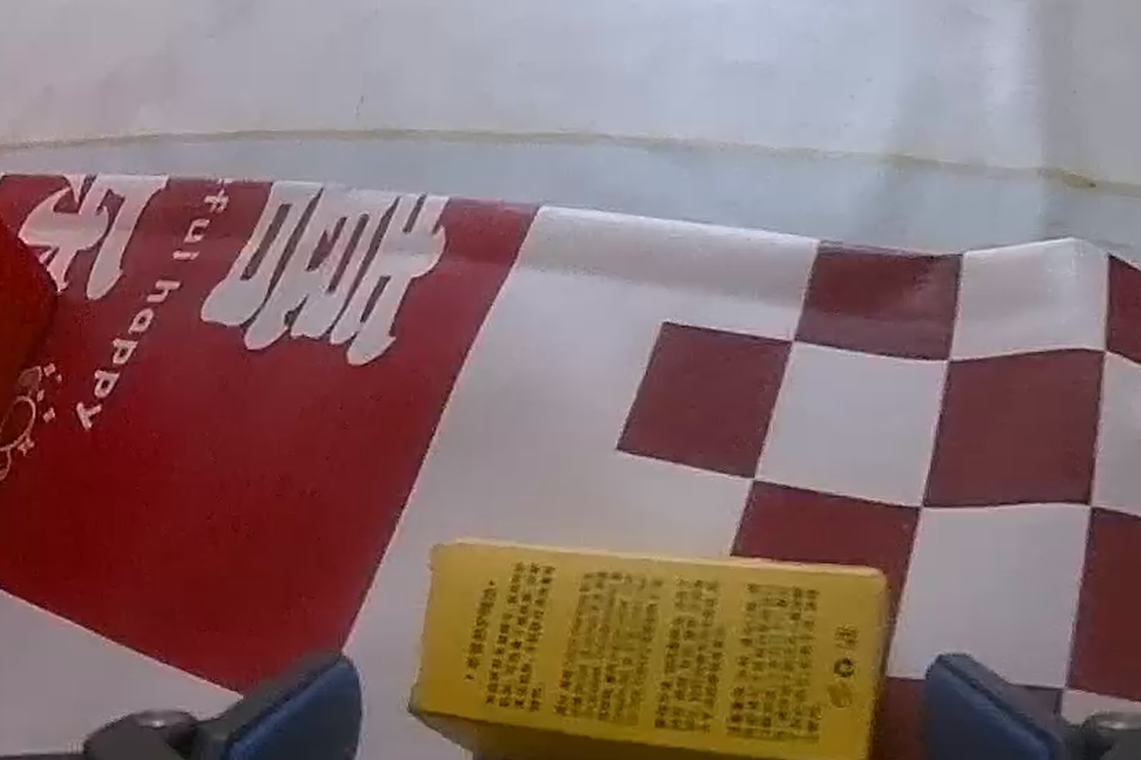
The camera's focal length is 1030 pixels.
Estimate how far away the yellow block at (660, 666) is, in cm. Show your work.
Physical span ≈ 6.9 cm
Endpoints: (422, 648), (879, 683)
Span in pixels = √((879 - 422)² + (683 - 648)²) = 458 px
Depth = focal length · physical span / span in pixels = 1030 · 6.9 / 458 = 15.5 cm
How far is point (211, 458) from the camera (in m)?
0.220
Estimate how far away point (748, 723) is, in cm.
13.9
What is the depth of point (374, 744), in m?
0.180
